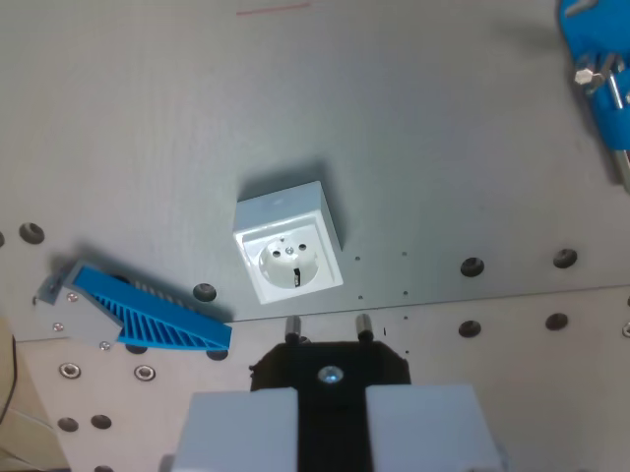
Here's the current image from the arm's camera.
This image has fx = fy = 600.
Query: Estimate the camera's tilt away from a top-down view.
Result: 30 degrees
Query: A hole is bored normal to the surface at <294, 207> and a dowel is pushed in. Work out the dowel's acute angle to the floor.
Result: 3 degrees
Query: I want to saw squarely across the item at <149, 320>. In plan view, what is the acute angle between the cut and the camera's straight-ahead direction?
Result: 29 degrees
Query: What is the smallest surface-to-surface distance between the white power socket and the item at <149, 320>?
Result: 6.0 cm
